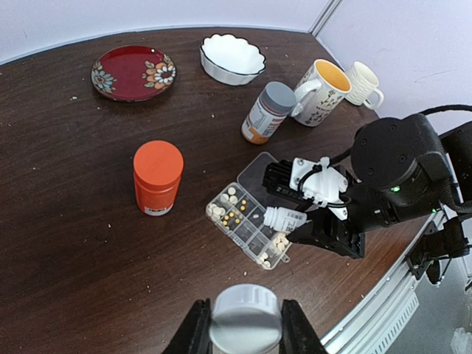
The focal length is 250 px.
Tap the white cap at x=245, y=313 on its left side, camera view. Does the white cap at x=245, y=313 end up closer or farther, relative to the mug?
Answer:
Closer
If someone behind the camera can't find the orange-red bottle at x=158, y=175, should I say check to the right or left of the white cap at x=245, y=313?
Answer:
Left
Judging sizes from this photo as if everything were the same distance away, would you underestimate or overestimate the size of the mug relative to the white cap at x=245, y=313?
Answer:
Underestimate
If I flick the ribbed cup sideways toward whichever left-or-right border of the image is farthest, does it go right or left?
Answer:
Left
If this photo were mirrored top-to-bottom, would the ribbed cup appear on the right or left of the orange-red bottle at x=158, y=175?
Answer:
Right
